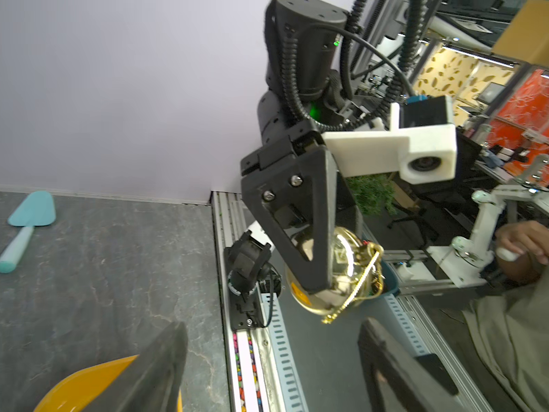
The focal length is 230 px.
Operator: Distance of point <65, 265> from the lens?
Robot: Its depth is about 0.451 m.
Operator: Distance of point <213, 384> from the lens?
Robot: Its depth is about 0.401 m.
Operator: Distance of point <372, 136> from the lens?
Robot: Its depth is about 0.145 m.
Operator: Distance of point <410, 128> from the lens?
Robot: Its depth is about 0.137 m.
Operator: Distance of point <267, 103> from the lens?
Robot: Its depth is about 0.199 m.
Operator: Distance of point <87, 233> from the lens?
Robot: Its depth is about 0.513 m.
